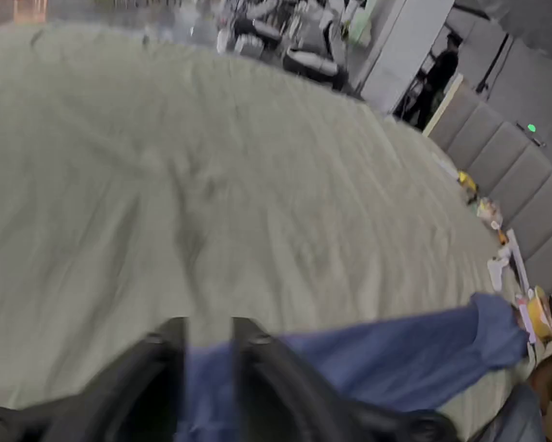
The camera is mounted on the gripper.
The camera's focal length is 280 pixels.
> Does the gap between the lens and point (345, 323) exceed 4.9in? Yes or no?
Yes
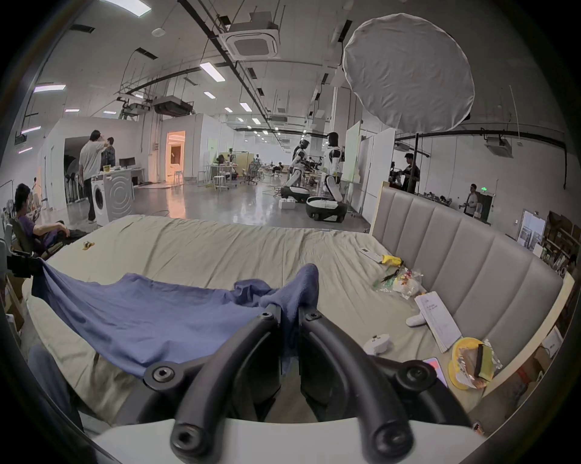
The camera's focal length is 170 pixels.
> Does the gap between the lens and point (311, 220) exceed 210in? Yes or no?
No
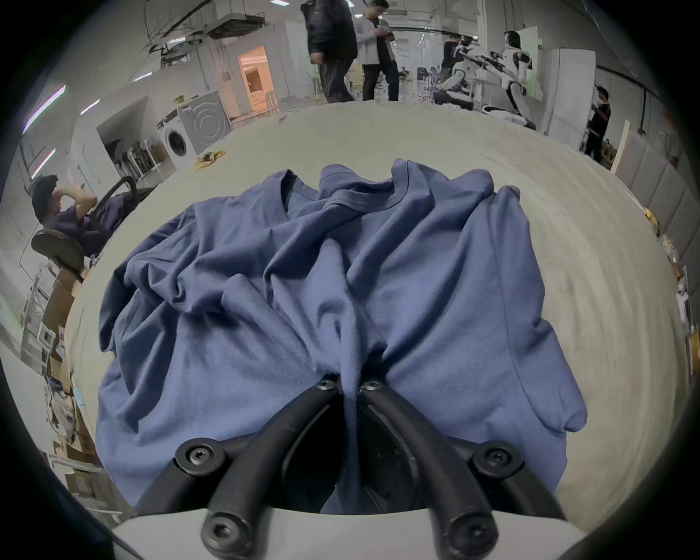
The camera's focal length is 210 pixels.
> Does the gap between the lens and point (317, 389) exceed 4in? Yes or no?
No
